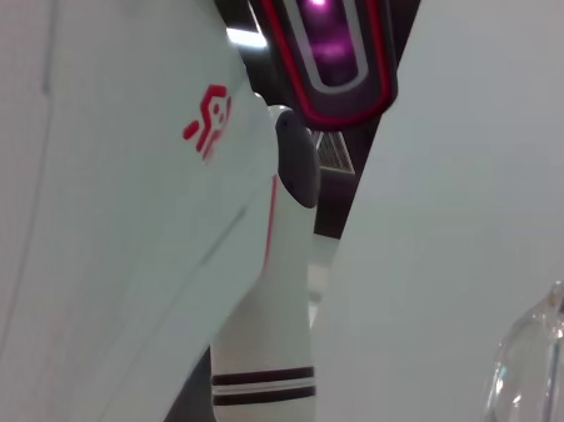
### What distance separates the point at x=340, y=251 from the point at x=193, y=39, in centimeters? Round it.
66 centimeters

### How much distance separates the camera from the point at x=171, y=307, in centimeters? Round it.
33 centimeters

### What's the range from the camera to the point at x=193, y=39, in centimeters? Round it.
27 centimeters

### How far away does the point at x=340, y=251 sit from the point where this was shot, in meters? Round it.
0.91 meters

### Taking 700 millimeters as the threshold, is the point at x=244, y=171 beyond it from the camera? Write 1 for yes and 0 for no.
0

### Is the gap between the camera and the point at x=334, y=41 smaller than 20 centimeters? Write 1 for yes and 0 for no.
0

